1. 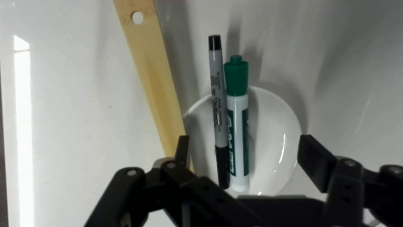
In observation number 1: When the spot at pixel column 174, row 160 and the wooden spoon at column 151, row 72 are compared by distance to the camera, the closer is the spot at pixel column 174, row 160.
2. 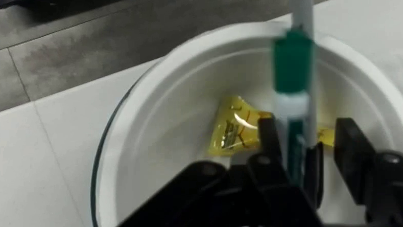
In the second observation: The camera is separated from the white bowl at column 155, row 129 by 7.7 inches.
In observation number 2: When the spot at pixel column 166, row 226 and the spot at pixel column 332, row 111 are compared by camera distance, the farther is the spot at pixel column 332, row 111.
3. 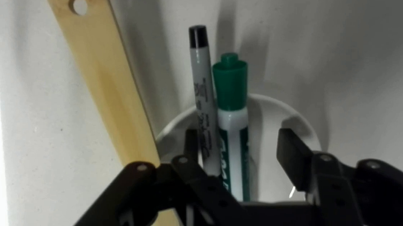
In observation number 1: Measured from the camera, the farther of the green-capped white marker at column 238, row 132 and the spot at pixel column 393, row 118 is the spot at pixel column 393, row 118.
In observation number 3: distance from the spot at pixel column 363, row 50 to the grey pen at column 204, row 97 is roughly 4.6 inches
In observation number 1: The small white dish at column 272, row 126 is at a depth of 8.6 inches.
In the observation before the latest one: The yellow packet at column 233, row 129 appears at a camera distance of 8.7 inches.
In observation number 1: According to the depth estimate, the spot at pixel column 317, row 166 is 5.4 inches from the camera.
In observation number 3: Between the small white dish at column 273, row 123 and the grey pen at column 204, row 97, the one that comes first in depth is the grey pen.
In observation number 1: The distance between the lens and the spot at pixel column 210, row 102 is 8.0 inches.
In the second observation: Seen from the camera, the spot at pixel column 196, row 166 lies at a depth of 4.8 inches.
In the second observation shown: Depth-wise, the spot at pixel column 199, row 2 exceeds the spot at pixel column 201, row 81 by 35.8 inches.
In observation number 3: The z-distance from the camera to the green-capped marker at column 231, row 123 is 6.2 inches.
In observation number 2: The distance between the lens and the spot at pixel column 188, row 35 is 44.1 inches.
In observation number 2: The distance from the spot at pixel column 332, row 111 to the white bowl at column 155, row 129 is 4.0 inches.
